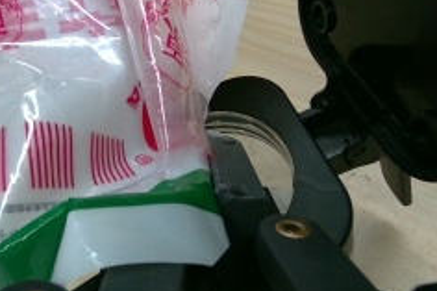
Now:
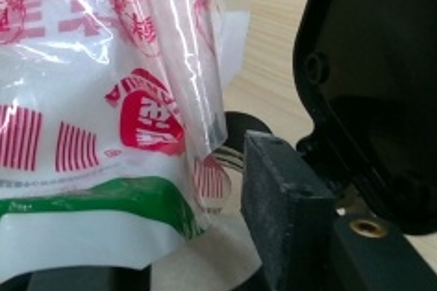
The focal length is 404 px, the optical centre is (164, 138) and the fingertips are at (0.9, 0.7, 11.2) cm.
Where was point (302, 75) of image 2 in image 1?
[309, 25]
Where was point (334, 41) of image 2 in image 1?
out of view
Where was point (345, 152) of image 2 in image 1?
[361, 102]
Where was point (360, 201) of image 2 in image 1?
[381, 151]
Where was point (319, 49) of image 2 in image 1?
out of view
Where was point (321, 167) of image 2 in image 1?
[338, 123]
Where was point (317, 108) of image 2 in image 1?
[328, 58]
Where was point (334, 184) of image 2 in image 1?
[353, 138]
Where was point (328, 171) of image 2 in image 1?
[347, 125]
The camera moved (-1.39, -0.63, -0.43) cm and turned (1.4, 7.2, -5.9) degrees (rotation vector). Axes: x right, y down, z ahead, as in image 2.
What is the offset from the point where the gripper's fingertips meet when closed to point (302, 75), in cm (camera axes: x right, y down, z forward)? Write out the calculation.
Same point in image 1: (309, 25)
Lens distortion: small
Corrected for the turn = (309, 25) rotated by (-1.4, -7.2, 5.9) degrees = (263, 52)
Shift in x = 263 − 302 = -39 px
Pixels from centre = 263 − 164 = 99 px
Depth = (focal length × move right − pixels from centre × move ahead) ÷ shift = (404 × (-1.39) − 99 × (-0.43)) ÷ (-39) = (-561.56 − (-42.57)) ÷ (-39) = -518.99 ÷ (-39) = 13.3 cm
Right of the camera = (x − centre x) × depth ÷ focal length = (302 − 164) × 13.3 ÷ 404 = 4.5 cm
Down from the camera = (y − centre y) × depth ÷ focal length = (75 − 138) × 13.3 ÷ 404 = -2.1 cm
Offset = (right, down, depth) − fingertips = (4.5, -2.1, 13.3) − (0.9, 0.7, 11.2) = (3.6, -2.8, 2.1) cm
Would the fingertips close on that exact spot? no
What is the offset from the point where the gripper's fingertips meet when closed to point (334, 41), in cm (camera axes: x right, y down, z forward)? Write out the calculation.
Same point in image 1: out of view, so can't triangulate
Depth by eye ≈ 12.1 cm
Right of the camera = (x − centre x) × depth ÷ focal length = (334 − 164) × 12.1 ÷ 404 = 5.1 cm
Down from the camera = (y − centre y) × depth ÷ focal length = (41 − 138) × 12.1 ÷ 404 = -2.9 cm
Offset = (right, down, depth) − fingertips = (5.1, -2.9, 12.1) − (0.9, 0.7, 11.2) = (4.2, -3.6, 0.9) cm
Would the fingertips close on that exact spot? no
